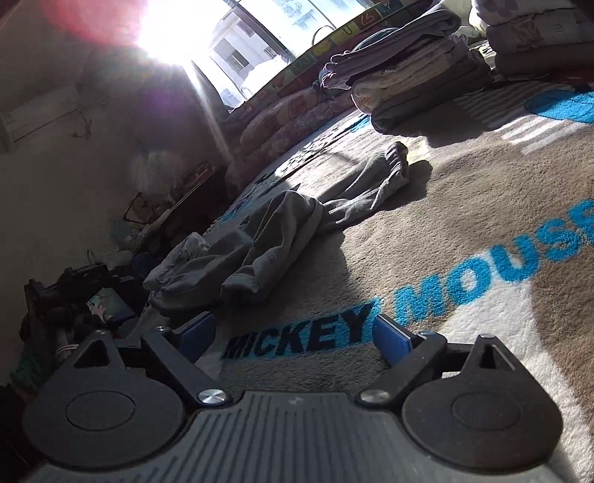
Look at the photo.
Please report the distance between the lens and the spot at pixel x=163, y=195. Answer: Around 2.03 meters.
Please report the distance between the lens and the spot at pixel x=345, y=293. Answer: Around 0.21 meters.
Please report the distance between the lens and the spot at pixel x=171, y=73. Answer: Around 1.57 meters.
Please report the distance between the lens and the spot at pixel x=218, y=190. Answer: Around 2.01 meters.
